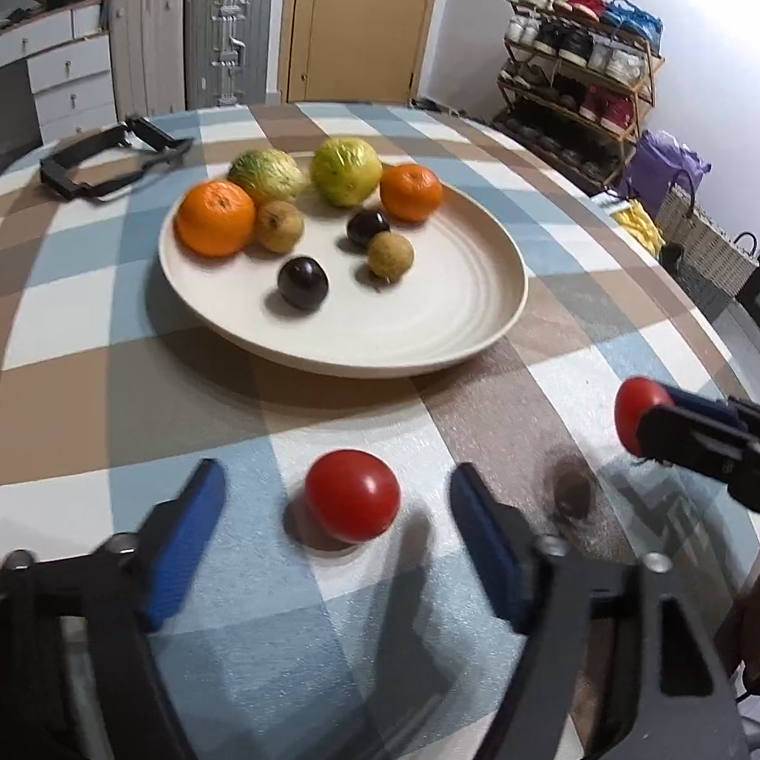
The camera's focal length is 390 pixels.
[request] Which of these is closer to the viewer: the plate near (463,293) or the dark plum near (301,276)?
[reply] The dark plum.
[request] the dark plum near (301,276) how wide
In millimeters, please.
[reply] Approx. 24 mm.
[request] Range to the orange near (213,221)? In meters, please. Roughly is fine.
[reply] Approx. 0.18 m.
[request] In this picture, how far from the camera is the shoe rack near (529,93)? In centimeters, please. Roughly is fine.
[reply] Approx. 120 cm.
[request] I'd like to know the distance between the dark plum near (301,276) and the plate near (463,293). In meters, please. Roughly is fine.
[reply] Approx. 0.09 m.
